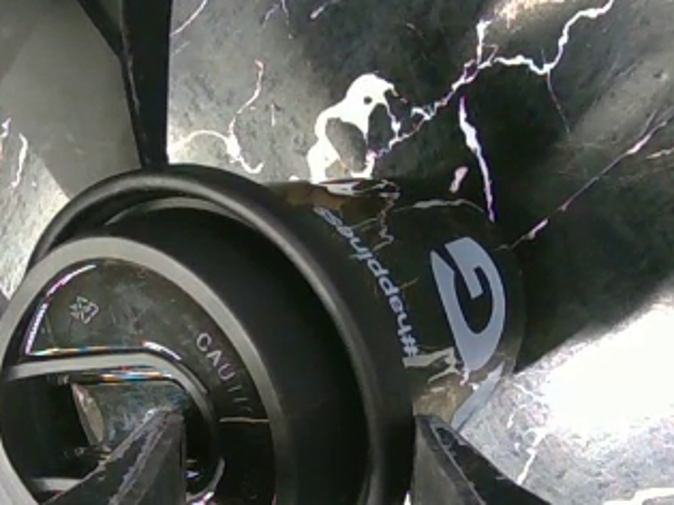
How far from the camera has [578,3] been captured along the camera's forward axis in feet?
0.646

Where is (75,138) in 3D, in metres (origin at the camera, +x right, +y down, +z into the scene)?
(-0.060, -0.026, 0.192)

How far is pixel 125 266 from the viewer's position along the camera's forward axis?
14.1cm

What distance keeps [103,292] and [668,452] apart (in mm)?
141

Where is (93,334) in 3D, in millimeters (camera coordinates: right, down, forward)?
(-44, 15, 148)

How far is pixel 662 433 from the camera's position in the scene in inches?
7.98

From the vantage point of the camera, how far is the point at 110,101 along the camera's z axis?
0.178m

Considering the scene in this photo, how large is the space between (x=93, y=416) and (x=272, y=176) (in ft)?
0.389

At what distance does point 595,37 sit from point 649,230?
0.046m

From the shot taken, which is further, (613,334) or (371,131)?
(371,131)

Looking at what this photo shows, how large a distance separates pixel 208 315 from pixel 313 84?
0.125 meters

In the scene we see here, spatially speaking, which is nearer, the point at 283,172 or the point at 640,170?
the point at 640,170

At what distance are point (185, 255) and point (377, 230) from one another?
44 millimetres

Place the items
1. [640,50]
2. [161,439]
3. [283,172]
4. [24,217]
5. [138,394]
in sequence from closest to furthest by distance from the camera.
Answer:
[161,439] < [138,394] < [640,50] < [283,172] < [24,217]

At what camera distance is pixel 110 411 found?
0.154 m

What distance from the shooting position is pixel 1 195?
1.136ft

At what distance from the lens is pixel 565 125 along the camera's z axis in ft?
0.668

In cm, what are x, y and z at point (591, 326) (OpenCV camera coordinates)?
(6.3, 1.9, 20.9)

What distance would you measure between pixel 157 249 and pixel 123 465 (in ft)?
0.120

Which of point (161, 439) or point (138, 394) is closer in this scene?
point (161, 439)

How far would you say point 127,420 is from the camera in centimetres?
15.2

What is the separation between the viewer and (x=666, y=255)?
0.195m

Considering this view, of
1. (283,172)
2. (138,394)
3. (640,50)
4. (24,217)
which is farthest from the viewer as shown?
(24,217)
